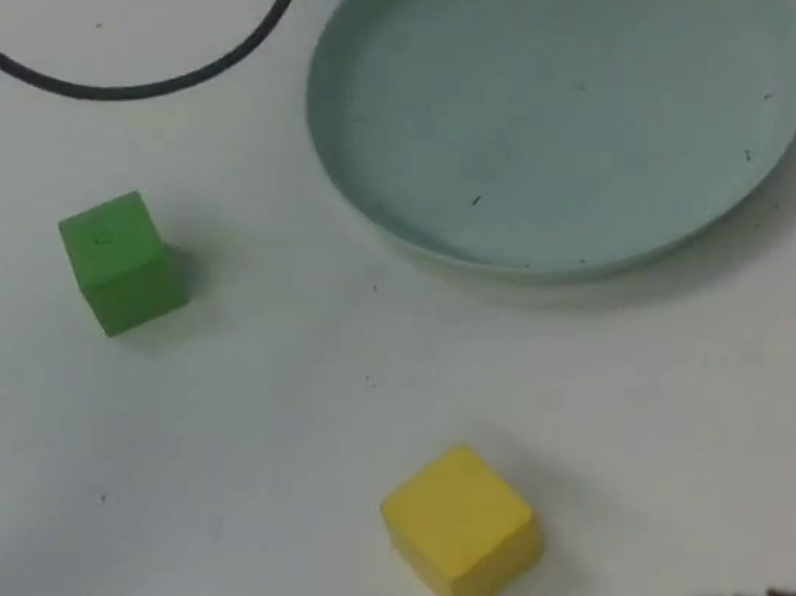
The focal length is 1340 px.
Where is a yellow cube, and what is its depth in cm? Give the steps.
Pixel: (465, 531)
Endpoints: (418, 472), (507, 582)
Span in the image = √((507 − 418)² + (582 − 472)²) = 141 px
Physical span ≈ 4.4 cm
Distance = focal length × physical span / span in the image = 1340 × 4.4 / 141 = 41.8 cm
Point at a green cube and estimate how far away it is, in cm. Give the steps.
Pixel: (123, 261)
Endpoints: (98, 207), (148, 320)
Span in the image = √((148 − 98)² + (320 − 207)²) = 124 px
Physical span ≈ 4.7 cm
Distance = focal length × physical span / span in the image = 1340 × 4.7 / 124 = 50.8 cm
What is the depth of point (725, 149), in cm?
49.4
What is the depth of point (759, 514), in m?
0.426
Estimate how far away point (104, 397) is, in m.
0.510
